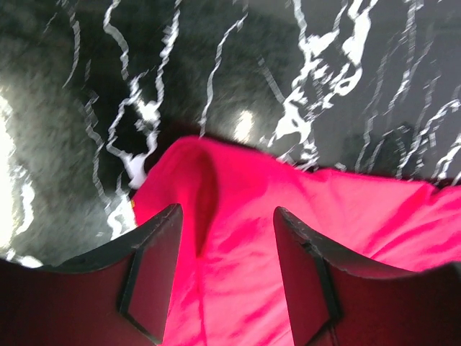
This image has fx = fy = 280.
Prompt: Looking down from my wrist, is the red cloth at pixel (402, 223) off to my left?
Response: no

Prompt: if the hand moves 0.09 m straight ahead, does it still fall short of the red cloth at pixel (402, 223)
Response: no

